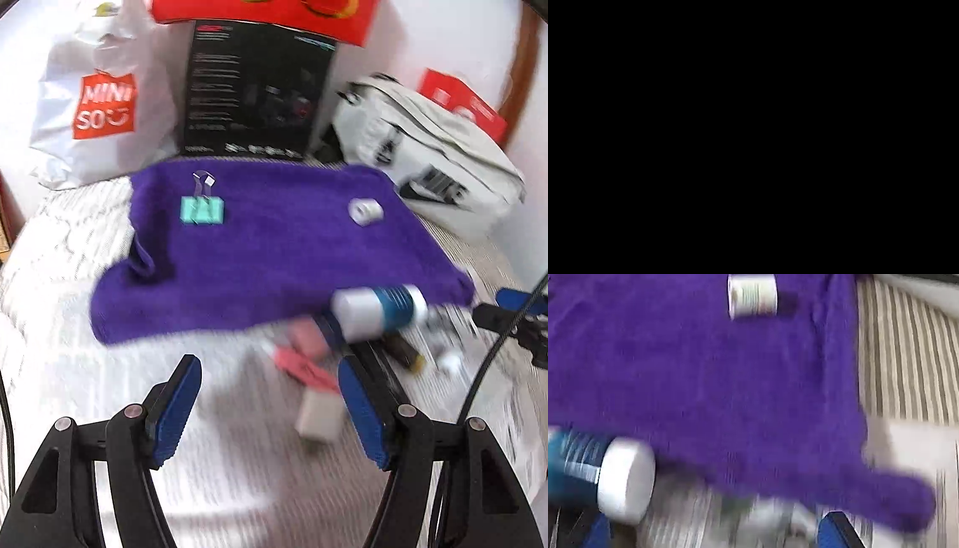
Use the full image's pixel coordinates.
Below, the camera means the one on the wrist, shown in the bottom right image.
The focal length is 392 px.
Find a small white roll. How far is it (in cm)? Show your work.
Pixel: (753, 295)
Edges: (728, 297), (777, 293)
Apparent span = √((777 − 728)² + (297 − 293)²) = 49 px
Real span ≈ 3.3 cm
Depth = focal length × real span ÷ apparent span = 392 × 3.3 ÷ 49 = 26.4 cm
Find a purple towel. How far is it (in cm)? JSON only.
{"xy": [643, 353], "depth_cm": 26.3}
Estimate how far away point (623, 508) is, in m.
0.168
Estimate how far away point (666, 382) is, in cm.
24.7
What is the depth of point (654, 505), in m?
0.208
